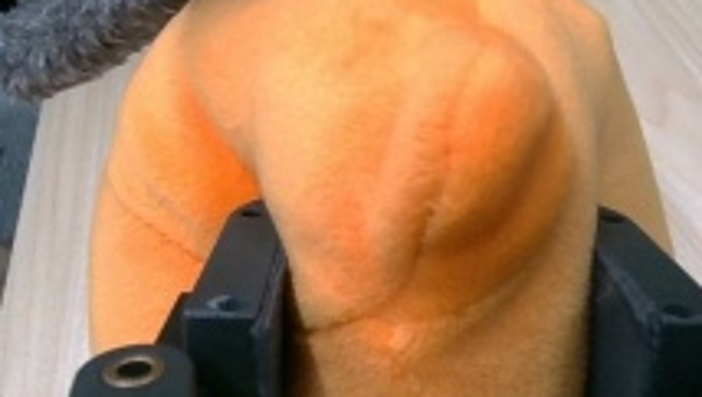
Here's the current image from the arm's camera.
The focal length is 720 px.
How distant is the point at (546, 129) from the point at (21, 142)?
[A] 1.436 m
[B] 0.328 m
[C] 0.686 m
[D] 3.006 m
=> A
From where this photo was taken, how far away is the toy at (398, 116)?
[A] 0.041 m
[B] 0.273 m
[C] 0.077 m
[D] 0.145 m
=> C
How far is it from the point at (260, 241) over to the toy at (398, 116)?
[A] 0.024 m
[B] 0.053 m
=> A
The point at (336, 277) to the point at (683, 126), how far?
[A] 0.225 m
[B] 0.102 m
[C] 0.496 m
=> A
What's the distance from my viewpoint to the point at (21, 142)?
[A] 0.652 m
[B] 2.823 m
[C] 1.357 m
=> C
camera to the point at (336, 277) distance pls
[A] 0.078 m
[B] 0.038 m
=> A
